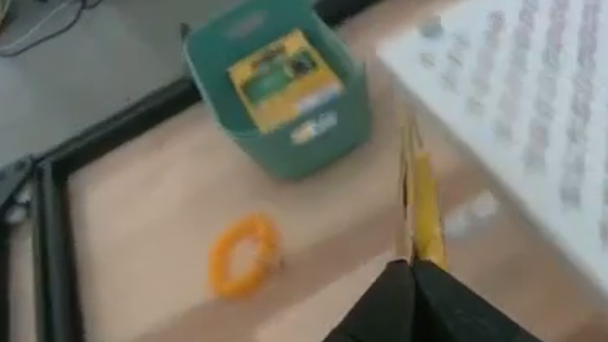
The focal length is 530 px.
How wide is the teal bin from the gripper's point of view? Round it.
Side to side, the width of the teal bin is about 4 inches.

